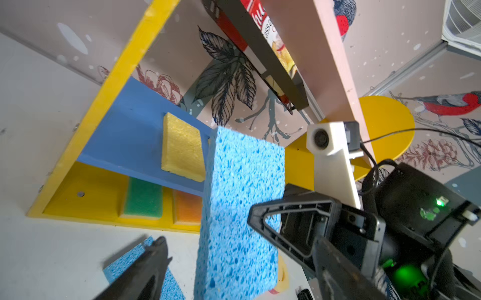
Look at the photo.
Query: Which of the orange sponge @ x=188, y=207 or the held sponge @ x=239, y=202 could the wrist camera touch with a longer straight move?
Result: the orange sponge
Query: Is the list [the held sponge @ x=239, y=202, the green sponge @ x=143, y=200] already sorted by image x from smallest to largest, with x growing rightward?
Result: no
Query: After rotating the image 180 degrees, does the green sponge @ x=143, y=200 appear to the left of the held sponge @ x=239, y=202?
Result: no
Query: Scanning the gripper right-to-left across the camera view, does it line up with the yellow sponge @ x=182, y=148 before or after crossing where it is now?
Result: after
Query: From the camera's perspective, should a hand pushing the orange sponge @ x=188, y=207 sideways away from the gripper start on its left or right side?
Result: right
